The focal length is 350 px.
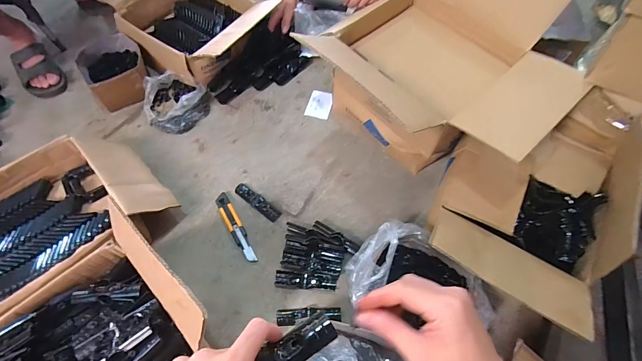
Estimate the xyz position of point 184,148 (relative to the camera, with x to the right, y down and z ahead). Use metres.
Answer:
(-0.360, -0.083, 0.912)

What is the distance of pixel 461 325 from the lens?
0.930ft

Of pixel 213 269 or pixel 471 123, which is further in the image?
pixel 213 269

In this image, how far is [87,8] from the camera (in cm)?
127.9

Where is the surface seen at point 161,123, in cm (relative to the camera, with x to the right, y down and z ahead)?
(-43.5, -15.7, 94.5)

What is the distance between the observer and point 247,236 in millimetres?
787

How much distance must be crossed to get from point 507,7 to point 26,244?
1098 millimetres

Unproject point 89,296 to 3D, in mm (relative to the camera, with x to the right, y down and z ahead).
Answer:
(-401, 200, 600)

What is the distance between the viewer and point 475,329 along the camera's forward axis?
0.291m

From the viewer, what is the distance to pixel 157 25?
1068 millimetres

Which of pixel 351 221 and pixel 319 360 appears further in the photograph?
pixel 351 221

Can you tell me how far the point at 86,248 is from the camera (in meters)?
0.650

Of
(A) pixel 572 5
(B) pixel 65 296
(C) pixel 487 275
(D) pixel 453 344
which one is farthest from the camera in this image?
(A) pixel 572 5

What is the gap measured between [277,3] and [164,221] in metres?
0.627

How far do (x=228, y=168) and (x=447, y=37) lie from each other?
61.0 centimetres

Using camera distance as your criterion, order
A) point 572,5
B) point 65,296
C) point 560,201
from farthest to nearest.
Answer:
point 572,5
point 560,201
point 65,296

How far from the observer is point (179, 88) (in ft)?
3.309

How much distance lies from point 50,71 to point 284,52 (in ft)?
2.294

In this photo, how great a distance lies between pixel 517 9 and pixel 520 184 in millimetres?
349

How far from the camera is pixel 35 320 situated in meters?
0.587

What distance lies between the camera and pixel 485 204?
66.0 centimetres

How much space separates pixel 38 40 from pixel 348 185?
3.438 feet

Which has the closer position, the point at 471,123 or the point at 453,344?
the point at 453,344
